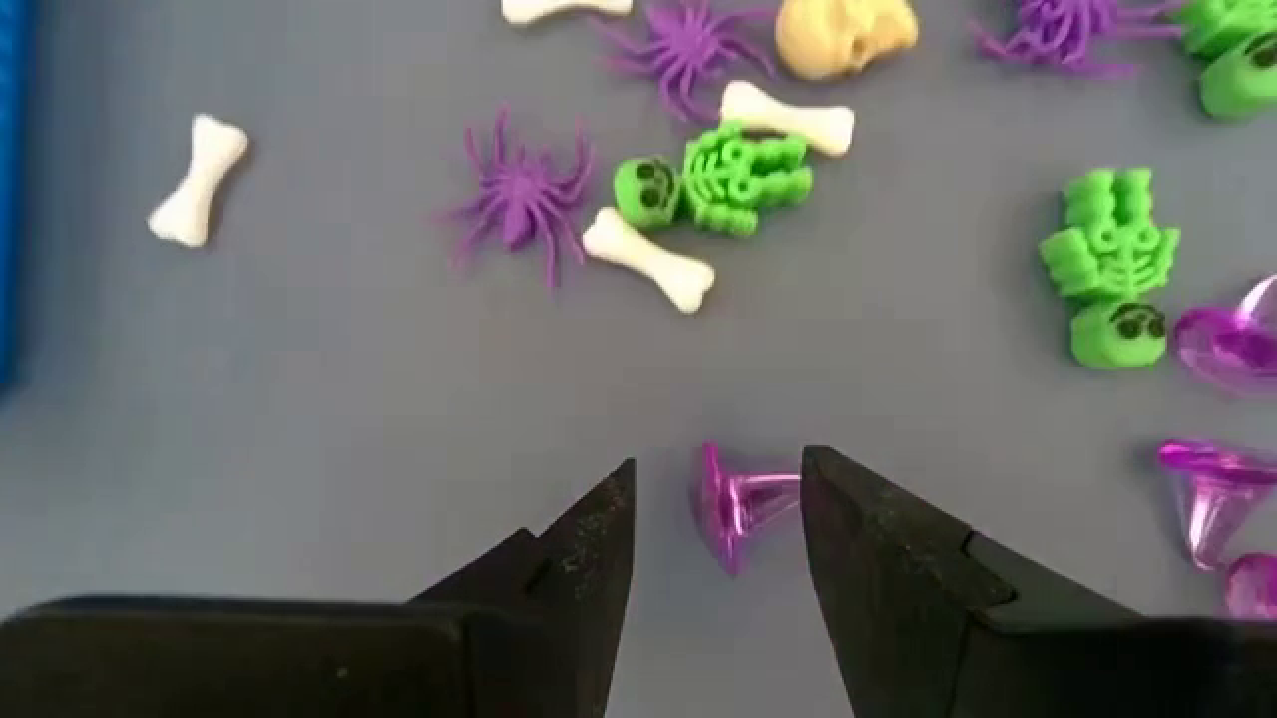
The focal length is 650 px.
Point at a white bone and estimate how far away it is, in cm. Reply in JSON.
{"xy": [220, 140], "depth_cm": 12.2}
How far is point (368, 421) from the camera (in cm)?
12.1
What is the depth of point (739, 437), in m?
0.12
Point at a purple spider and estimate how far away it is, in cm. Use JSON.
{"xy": [693, 42], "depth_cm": 12.1}
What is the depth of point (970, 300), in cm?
11.9
